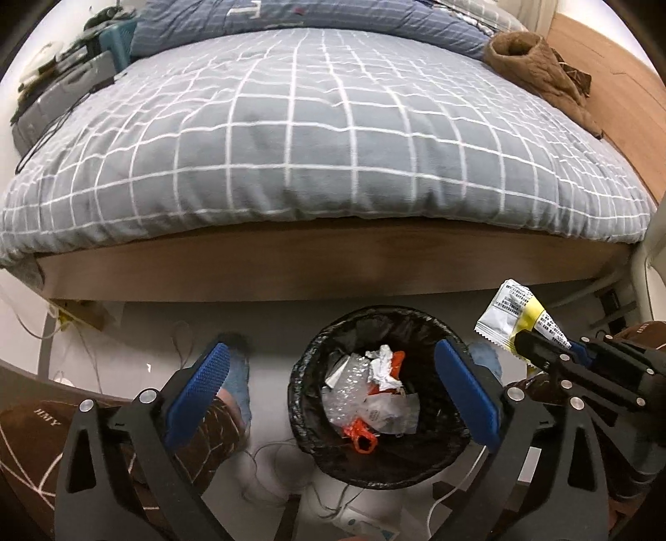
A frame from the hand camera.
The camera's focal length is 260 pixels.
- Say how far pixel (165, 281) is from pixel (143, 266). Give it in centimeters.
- 4.4 cm
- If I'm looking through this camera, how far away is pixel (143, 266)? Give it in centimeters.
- 26.9 cm
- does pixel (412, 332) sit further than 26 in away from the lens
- no
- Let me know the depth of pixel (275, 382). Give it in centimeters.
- 55.1 cm
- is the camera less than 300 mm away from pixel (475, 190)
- yes
